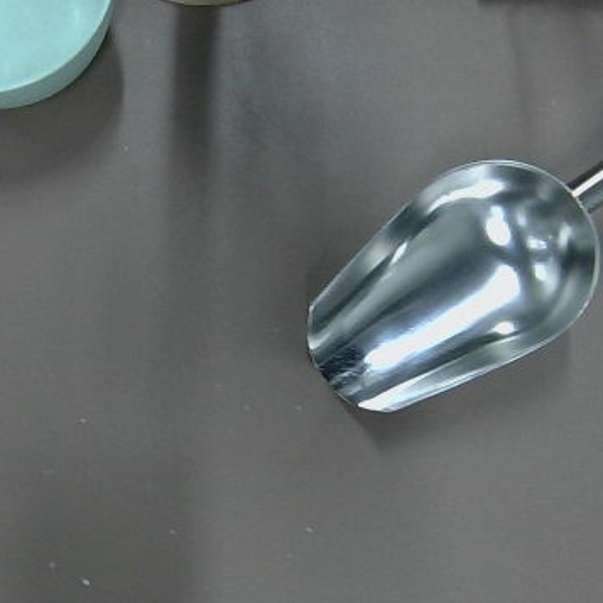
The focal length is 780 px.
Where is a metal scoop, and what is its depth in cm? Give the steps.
Location: (480, 271)
Opposite edges: (493, 161), (573, 321)
Span in the image = √((573 - 493)² + (321 - 161)²) = 179 px
Actual span ≈ 8.7 cm
Distance = focal length · actual span / span in the image = 780 · 8.7 / 179 = 37.9 cm
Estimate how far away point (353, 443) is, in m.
0.403
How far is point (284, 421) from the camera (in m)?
0.407
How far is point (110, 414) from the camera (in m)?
0.414
